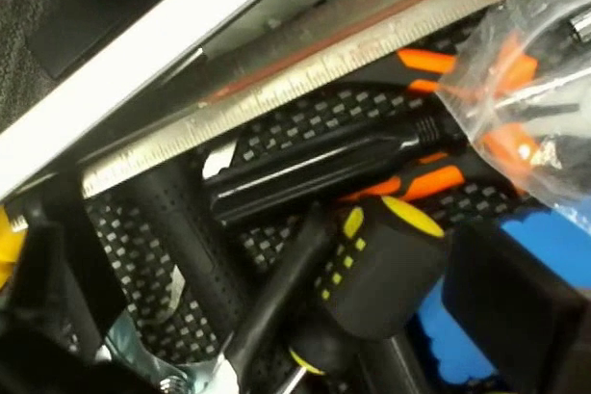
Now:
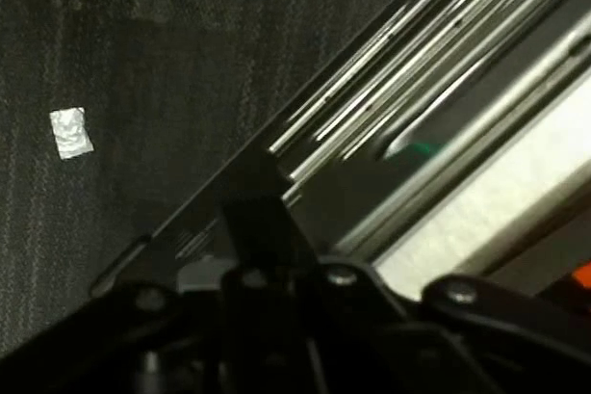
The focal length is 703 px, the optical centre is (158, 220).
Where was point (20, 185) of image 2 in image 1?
hidden
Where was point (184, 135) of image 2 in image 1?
hidden
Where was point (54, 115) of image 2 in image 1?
hidden
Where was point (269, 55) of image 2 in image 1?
hidden
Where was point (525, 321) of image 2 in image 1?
on the gripper
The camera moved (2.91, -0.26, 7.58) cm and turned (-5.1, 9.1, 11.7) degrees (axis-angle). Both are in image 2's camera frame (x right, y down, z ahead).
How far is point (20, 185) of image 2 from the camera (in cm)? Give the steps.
In image 1: hidden, so can't triangulate
Depth ≈ 101.4 cm
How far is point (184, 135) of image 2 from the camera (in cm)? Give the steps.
In image 1: hidden, so can't triangulate
Depth ≈ 97.7 cm
